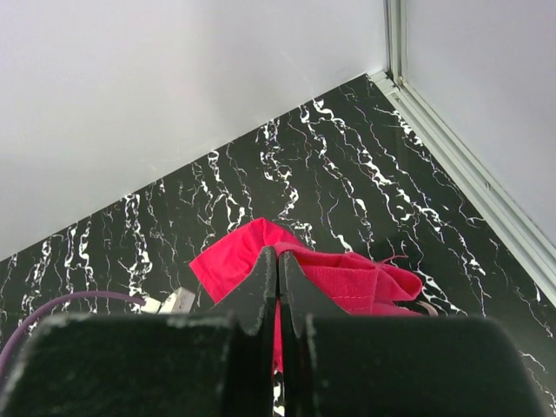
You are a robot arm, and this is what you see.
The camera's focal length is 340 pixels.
Does the spot at pixel (292, 202) or the spot at pixel (523, 228) sit farther from the camera? Reply in plain English.
Answer: Farther: the spot at pixel (292, 202)
nearer the camera? the spot at pixel (397, 213) or the spot at pixel (266, 148)
Reply in plain English.
Answer: I'd say the spot at pixel (397, 213).
Depth reading at the spot at pixel (420, 86)? Reply in plain English.
Answer: Roughly 66.3 centimeters from the viewpoint.
From this vantage point, how far off is the spot at pixel (436, 51)? Reply in plain English.
Answer: It's 55.5 centimeters away.
